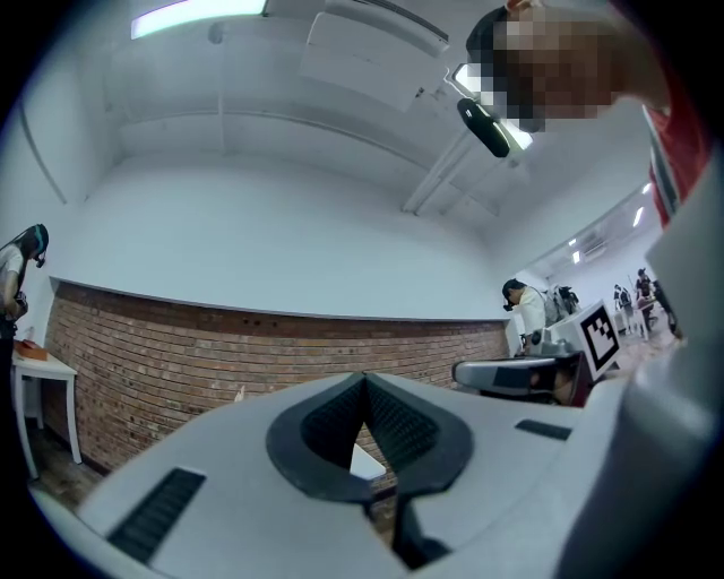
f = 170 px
Is the spot at pixel 407,157 located more distant from the camera compared to the spot at pixel 430,228?
No.

What's the camera depth reading for the spot at pixel 468,276, in feet?
About 6.8 feet.

How far does the camera sit from the spot at pixel 294,158, in feet?
About 5.4 feet.

Next, the distance between the spot at pixel 407,157 and the spot at pixel 430,228. (Unit: feet)
About 3.1 feet.

I'd like to know the distance between the spot at pixel 468,276 and the spot at pixel 239,208. (Unit: feet)
About 8.7 feet.

The spot at pixel 306,141 and the spot at pixel 239,208: which one is nearer to the camera?
The spot at pixel 239,208.

The spot at pixel 300,339 is how far from the camera, in feet?
About 3.7 feet.

